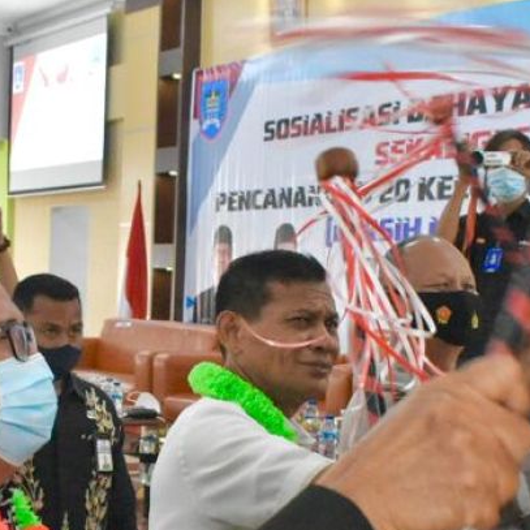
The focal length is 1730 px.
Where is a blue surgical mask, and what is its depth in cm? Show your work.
Location: (14, 409)
Edge pixels: (7, 357), (22, 464)
Span in the image = √((22 − 7)² + (464 − 357)²) = 108 px
Real span ≈ 12.5 cm
Distance from the camera = focal length × real span / span in the image = 1730 × 12.5 / 108 = 200.2 cm
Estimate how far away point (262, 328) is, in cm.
229.0
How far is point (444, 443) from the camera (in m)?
1.197
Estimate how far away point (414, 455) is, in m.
1.198
